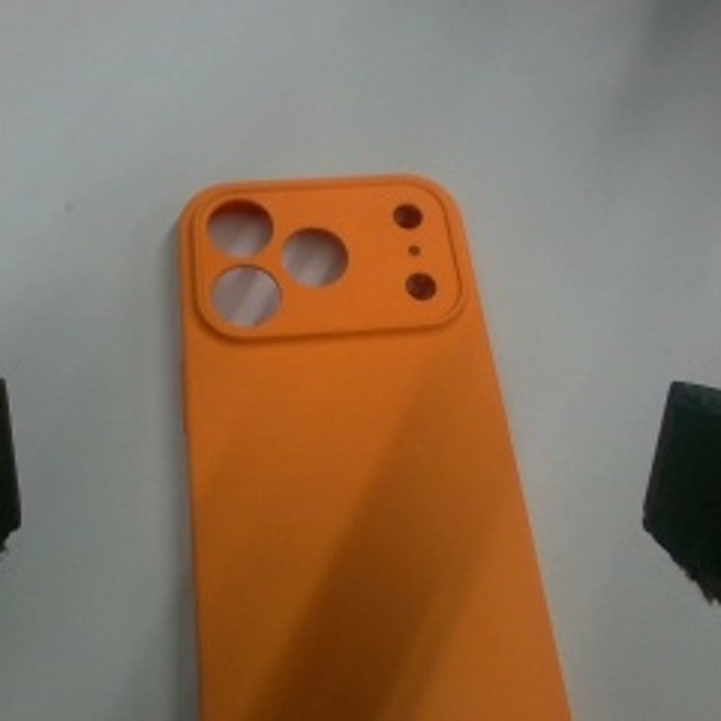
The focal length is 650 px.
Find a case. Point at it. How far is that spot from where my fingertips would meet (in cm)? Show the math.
Where the fingertips would meet: pixel (328, 403), depth: about 11.4 cm
Case: pixel (352, 452), depth: about 14.7 cm
Ahead = object depth - fingertip depth = 14.7 - 11.4 = 3.3 cm
Right of the fingertips: about 0.8 cm
Down from the fingertips: about 1.3 cm
Total distance = sqrt(ahead^2 + right^2 + down^2) = sqrt(3.3^2 + 0.8^2 + 1.3^2) = 3.6 cm
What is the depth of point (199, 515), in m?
0.141
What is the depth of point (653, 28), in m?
0.212
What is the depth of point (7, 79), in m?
0.196
